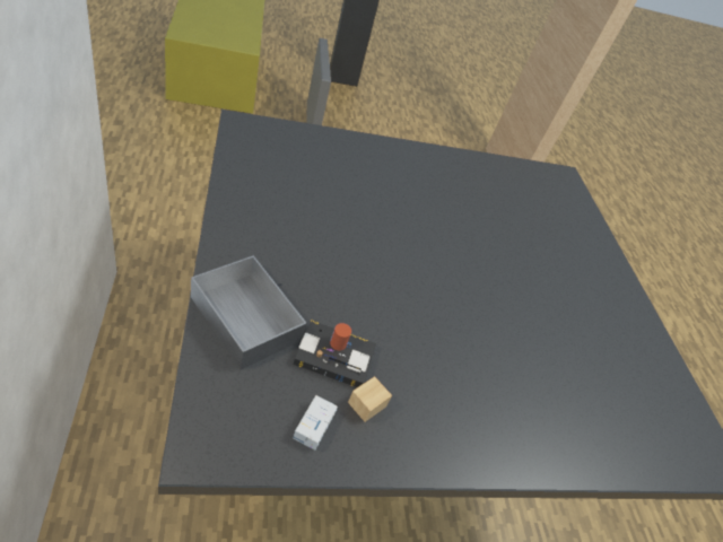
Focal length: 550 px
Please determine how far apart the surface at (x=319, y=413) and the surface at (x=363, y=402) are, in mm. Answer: 66
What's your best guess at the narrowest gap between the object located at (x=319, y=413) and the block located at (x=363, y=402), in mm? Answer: 30
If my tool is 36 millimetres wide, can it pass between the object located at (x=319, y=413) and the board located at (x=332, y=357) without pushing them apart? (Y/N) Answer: Y
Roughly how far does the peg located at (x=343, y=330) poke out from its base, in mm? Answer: 37
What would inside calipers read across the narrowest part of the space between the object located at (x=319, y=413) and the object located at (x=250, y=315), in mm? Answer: 102
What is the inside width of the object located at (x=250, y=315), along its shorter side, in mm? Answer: 107
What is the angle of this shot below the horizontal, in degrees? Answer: 45
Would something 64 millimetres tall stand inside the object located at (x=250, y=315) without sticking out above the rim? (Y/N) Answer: N
